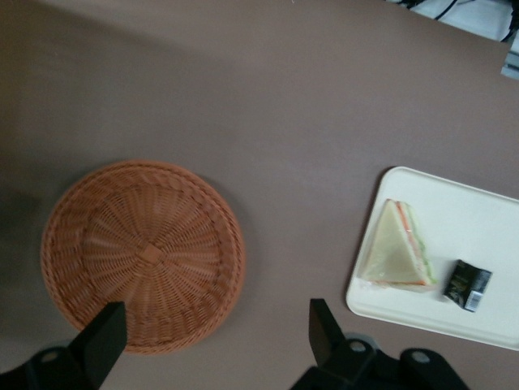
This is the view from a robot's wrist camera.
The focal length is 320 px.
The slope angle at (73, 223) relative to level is 55 deg.
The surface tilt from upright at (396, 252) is 4 deg.
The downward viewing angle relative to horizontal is 83 deg.
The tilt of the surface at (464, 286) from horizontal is 88 deg.
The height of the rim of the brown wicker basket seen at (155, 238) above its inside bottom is 2 inches.
